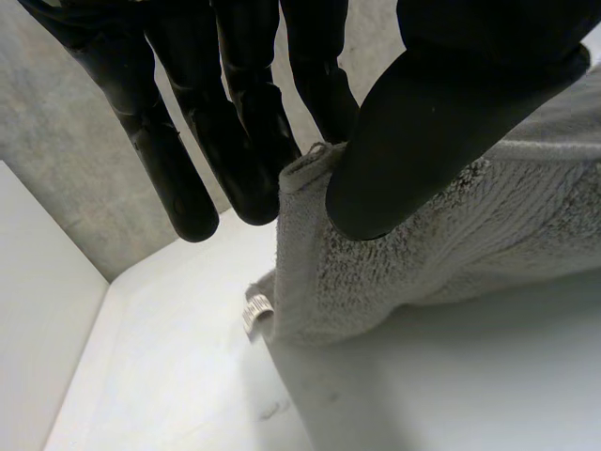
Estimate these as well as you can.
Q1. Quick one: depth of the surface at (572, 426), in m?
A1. 0.207

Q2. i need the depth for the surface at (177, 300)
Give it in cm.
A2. 56.1

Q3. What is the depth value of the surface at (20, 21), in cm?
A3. 61.3

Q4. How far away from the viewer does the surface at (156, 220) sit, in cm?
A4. 78.0

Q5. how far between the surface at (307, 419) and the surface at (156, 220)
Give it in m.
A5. 0.606

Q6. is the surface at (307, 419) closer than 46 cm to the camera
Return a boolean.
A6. true

